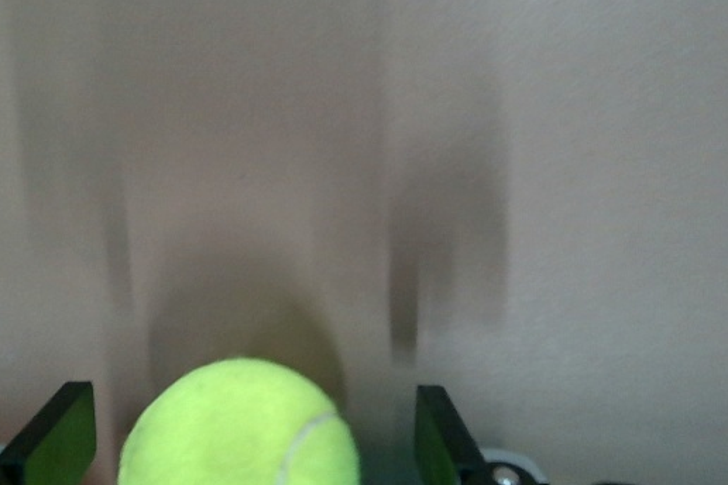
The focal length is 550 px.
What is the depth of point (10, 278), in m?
0.19
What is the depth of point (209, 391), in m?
0.15
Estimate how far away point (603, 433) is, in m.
0.16
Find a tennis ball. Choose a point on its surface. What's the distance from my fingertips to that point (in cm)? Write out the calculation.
Where the fingertips would meet: at (261, 398), depth ≈ 16.4 cm
Tennis ball: at (241, 451), depth ≈ 14.0 cm
Ahead = object depth − fingertip depth = 14.0 − 16.4 = -2.4 cm
Right of the fingertips ≈ -0.3 cm
Down from the fingertips ≈ 0.5 cm
Straight-line distance = √(ahead² + right² + down²) = √((-2.4)² + (-0.3)² + 0.5²) = 2.5 cm
